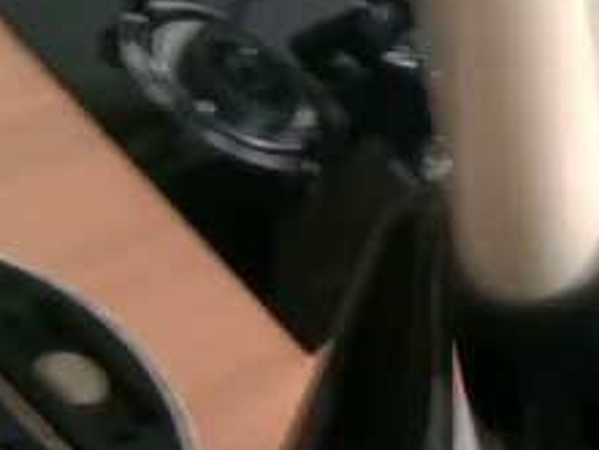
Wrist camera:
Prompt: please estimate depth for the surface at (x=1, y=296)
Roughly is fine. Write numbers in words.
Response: twenty-seven centimetres

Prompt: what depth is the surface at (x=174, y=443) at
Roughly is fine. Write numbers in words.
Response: twenty-seven centimetres

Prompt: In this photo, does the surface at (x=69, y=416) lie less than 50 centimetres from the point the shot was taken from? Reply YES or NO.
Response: YES

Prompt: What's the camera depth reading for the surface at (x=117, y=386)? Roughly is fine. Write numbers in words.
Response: twenty-seven centimetres

